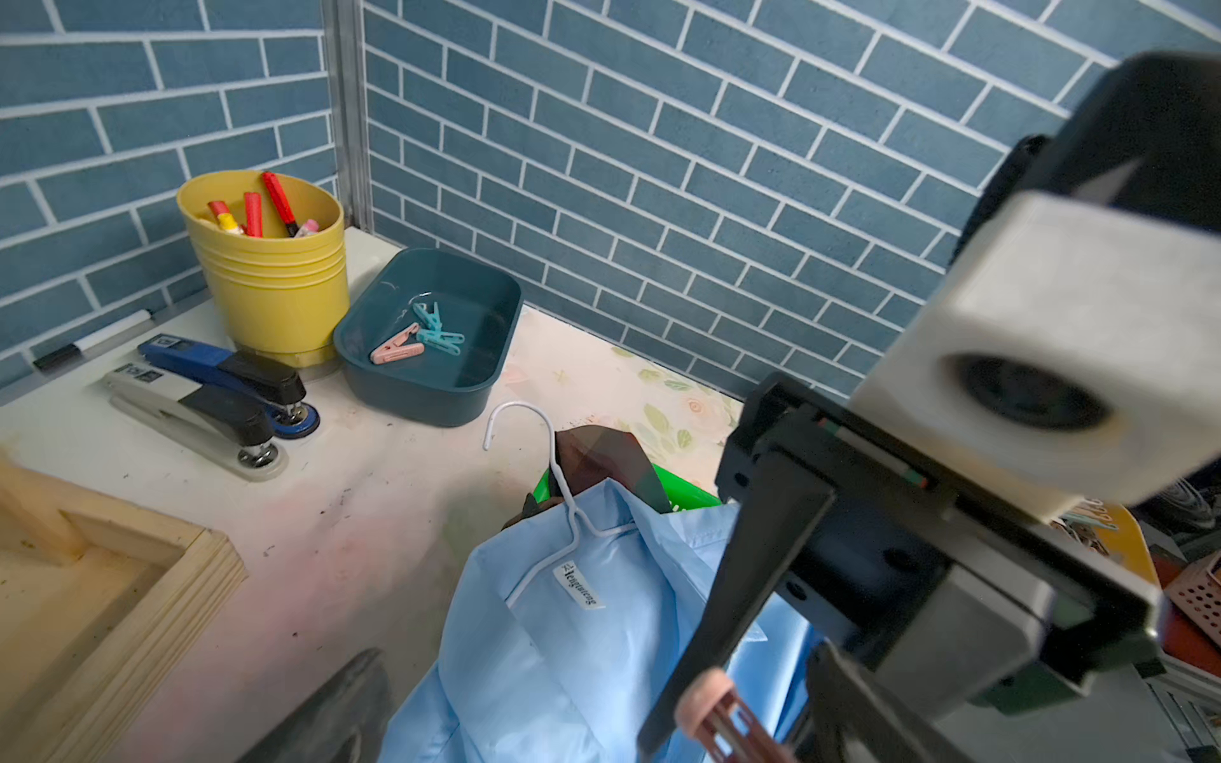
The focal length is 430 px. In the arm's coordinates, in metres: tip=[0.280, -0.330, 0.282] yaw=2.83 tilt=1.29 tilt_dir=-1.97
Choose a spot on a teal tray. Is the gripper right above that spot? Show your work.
Teal tray: pixel (421, 397)
Going straight down, the gripper lands: below the image
Offset right in the image ≈ -0.114 m
Offset up in the image ≈ 0.279 m
Image right, in the arm's axes = (cos(yaw), sin(yaw)) = (cos(2.83), sin(2.83)) = (-0.952, 0.307)
Image up, in the arm's axes = (-sin(yaw), cos(yaw)) = (-0.307, -0.952)
Move = offset right · image right + offset up · image up = -0.114 · (-0.952, 0.307) + 0.279 · (-0.307, -0.952) = (0.023, -0.301) m
Goal = tip + move = (0.280, -0.330) + (0.023, -0.301) = (0.303, -0.631) m
Distance to move = √(0.023² + (-0.301)²) = 0.302 m
Lined up (within 0.02 m)? 0.302 ≥ 0.02, so no
